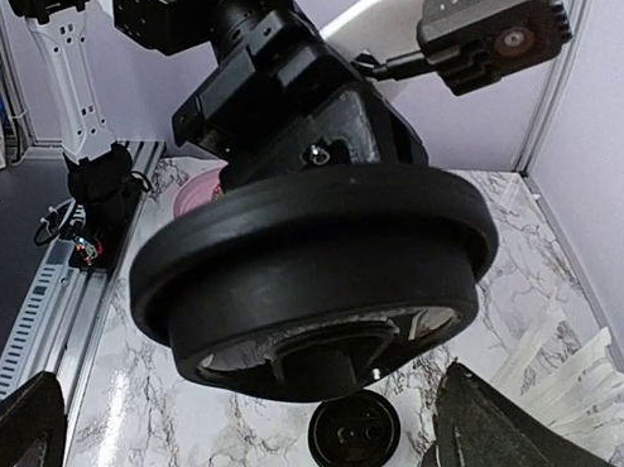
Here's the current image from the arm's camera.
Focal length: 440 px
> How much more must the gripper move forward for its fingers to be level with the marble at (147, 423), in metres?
About 0.196 m, forward only.
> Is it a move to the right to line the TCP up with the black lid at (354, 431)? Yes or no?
yes
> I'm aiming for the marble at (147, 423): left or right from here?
I'd say left.
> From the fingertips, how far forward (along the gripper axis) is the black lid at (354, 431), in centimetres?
Looks like 16.7 cm.
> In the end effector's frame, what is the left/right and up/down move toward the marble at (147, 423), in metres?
Shift 0.108 m to the left and 0.327 m down.
